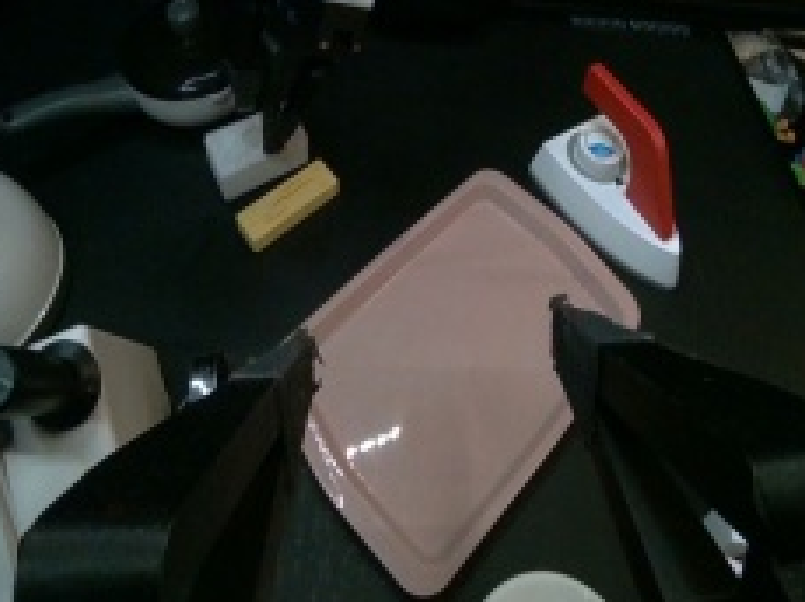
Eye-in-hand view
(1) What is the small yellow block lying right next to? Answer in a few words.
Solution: a white block
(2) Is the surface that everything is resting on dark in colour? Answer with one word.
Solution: yes
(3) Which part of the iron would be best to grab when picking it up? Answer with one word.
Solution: handle
